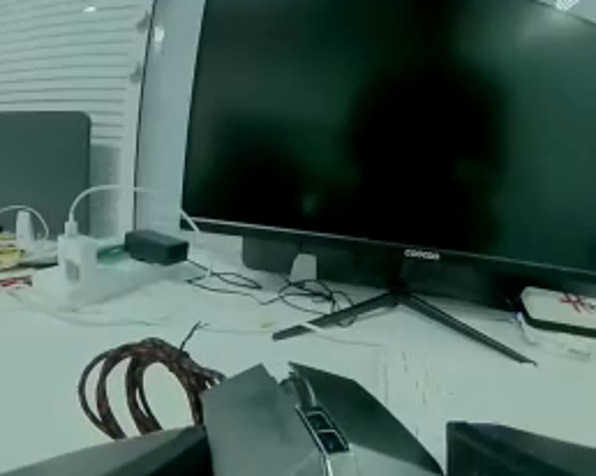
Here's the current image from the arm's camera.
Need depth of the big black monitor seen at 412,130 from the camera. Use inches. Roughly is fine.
15
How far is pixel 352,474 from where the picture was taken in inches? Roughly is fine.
3
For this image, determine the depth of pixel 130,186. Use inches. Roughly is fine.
24
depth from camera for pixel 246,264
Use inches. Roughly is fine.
23
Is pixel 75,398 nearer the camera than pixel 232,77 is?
yes
